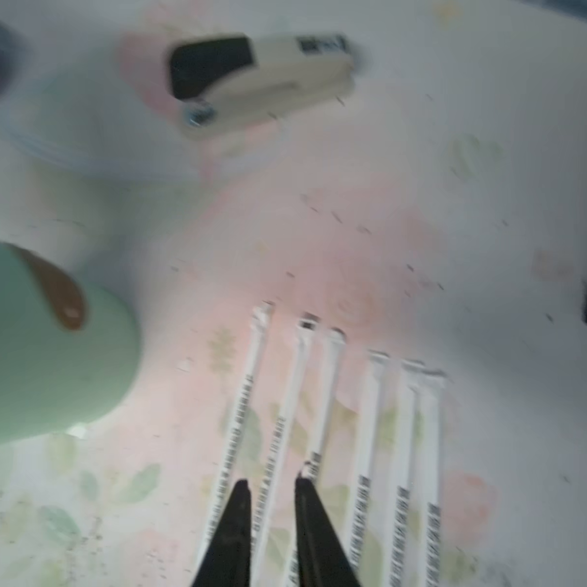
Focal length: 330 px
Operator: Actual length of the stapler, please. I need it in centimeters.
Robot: 15.1 centimetres
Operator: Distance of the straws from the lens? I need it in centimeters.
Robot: 24.9 centimetres
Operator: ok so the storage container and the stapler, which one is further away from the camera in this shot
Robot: The stapler
